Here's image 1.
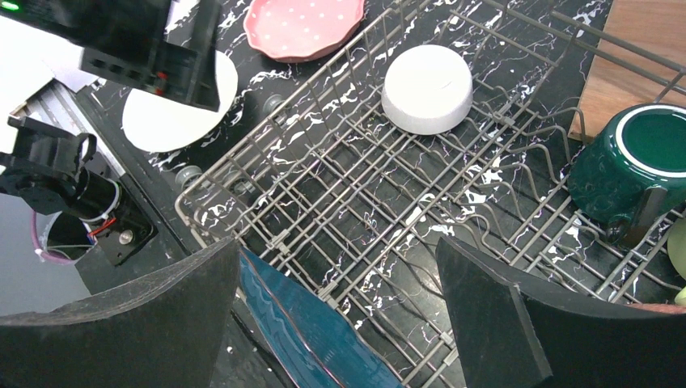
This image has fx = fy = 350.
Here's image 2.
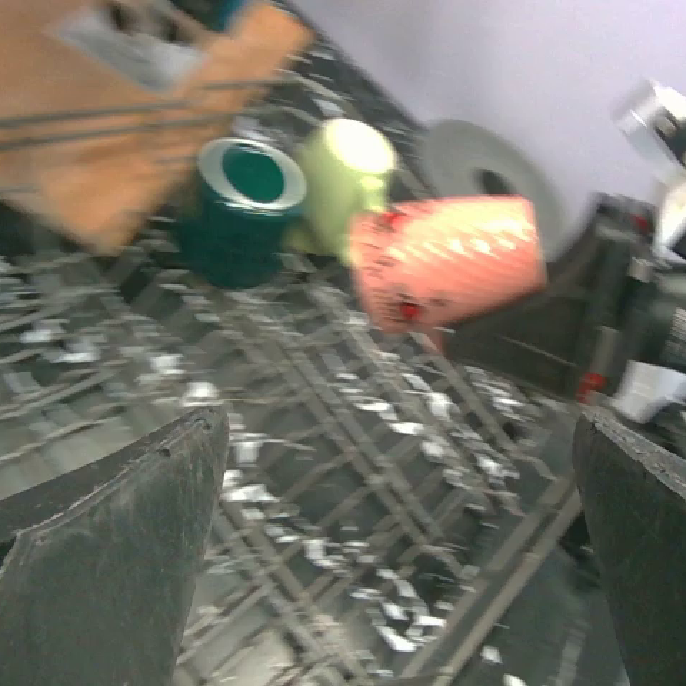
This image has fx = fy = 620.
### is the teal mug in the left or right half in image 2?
Left.

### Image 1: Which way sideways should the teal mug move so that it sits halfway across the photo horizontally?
Left.

